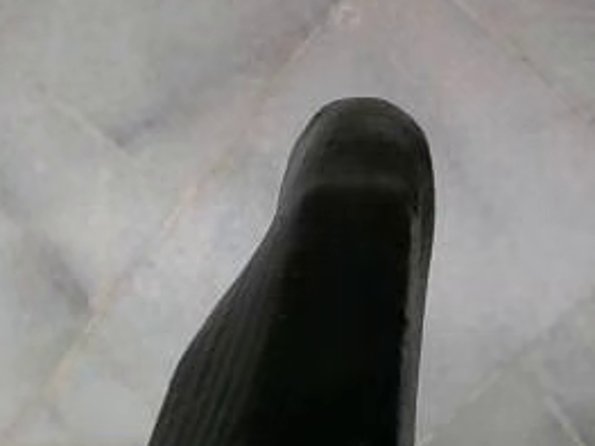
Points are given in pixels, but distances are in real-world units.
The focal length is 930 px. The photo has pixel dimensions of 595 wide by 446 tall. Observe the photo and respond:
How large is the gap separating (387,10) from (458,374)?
26.5 cm

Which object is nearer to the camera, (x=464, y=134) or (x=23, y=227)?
(x=464, y=134)

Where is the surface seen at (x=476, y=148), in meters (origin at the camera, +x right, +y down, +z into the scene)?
(0.121, -0.051, 0.611)

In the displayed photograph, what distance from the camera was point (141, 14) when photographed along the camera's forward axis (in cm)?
64.3

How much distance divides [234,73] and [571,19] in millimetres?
235

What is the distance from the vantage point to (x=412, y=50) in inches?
23.70

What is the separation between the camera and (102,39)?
65.7 centimetres

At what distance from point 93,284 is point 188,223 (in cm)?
9.1

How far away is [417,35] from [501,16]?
0.189 ft

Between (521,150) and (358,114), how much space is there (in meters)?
0.532

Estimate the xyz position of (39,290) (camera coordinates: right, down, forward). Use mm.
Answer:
(-189, 47, 733)

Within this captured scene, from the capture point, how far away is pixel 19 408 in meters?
0.770

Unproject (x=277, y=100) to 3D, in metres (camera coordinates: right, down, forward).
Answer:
(-0.014, -0.085, 0.637)

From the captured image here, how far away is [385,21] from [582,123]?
5.89 inches

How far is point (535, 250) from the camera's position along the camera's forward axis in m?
0.622

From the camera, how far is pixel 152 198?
685 millimetres

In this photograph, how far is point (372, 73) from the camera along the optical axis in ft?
2.013

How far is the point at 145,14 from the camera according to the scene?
2.108ft

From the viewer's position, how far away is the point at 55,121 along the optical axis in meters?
0.686
